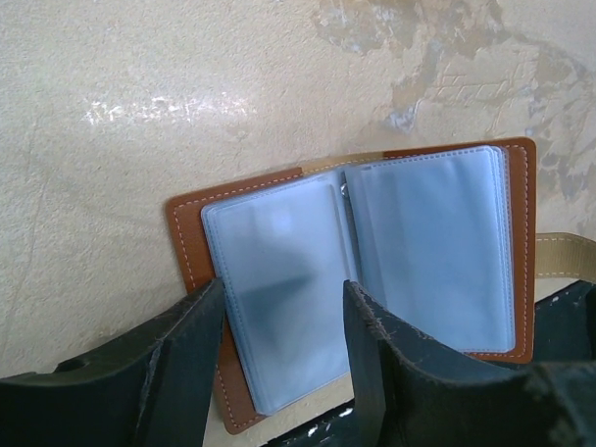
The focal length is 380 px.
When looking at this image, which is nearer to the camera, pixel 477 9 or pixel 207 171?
pixel 207 171

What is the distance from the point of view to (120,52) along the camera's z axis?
0.13 meters

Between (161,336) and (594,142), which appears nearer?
(161,336)

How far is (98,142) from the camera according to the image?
12.7cm

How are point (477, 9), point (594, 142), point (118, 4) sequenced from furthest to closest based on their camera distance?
point (594, 142), point (477, 9), point (118, 4)

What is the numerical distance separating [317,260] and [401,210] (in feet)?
0.14

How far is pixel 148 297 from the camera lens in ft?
0.47

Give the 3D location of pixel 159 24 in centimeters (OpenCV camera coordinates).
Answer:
(-4.8, -6.8, 13.1)

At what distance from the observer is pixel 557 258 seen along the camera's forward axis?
0.498ft

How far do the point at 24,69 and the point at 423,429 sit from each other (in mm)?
140

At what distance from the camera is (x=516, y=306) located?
159 mm

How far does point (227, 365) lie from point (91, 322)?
5.4 centimetres

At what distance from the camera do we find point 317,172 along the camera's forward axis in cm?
16.7

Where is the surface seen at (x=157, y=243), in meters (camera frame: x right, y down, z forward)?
(-0.052, 0.007, 0.141)

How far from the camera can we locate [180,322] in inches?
3.88

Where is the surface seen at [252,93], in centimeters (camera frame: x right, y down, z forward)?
(-1.8, -5.1, 15.0)

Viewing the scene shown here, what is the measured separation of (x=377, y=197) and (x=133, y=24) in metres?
0.11

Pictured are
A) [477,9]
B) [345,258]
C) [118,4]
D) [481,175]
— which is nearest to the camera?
[118,4]

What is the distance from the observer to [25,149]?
118mm

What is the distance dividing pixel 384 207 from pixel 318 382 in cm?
8.5

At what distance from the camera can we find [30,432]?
0.151ft

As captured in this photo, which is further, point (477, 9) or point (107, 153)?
point (477, 9)

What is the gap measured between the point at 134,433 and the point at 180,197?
9.0 centimetres
